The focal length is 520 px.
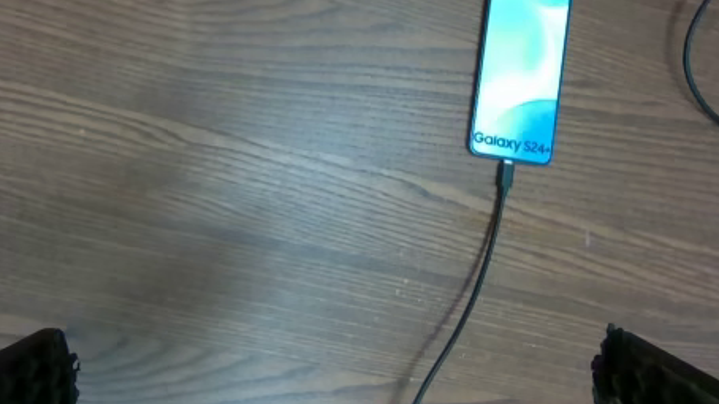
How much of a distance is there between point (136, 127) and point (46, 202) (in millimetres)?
83

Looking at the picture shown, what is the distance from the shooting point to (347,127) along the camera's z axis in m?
0.408

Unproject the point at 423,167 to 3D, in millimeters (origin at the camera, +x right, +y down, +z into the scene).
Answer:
(52, -29, 425)

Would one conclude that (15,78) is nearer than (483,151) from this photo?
Yes

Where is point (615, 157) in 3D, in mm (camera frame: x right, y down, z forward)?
(227, -40, 474)

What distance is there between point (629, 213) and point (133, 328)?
429 millimetres

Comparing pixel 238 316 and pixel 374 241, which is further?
pixel 374 241

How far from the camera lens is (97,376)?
14.40 inches

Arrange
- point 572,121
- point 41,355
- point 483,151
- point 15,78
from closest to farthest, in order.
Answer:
point 41,355 → point 15,78 → point 483,151 → point 572,121

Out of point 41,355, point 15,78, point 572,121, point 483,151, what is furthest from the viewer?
point 572,121

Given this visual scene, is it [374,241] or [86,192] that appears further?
[374,241]

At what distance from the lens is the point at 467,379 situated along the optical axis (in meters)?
0.442

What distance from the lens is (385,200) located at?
0.418 meters

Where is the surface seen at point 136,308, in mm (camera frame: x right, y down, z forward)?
(-164, 78, 371)

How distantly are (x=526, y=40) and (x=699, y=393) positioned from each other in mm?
406

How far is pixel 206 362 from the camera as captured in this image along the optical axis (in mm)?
386

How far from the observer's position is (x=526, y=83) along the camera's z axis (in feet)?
1.438

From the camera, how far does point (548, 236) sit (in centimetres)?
45.8

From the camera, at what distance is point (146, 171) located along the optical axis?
369 mm

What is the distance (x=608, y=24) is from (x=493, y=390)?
1.104ft

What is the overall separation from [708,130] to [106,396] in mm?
567

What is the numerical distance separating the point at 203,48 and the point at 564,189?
32.4cm

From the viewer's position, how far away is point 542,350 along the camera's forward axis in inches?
18.09
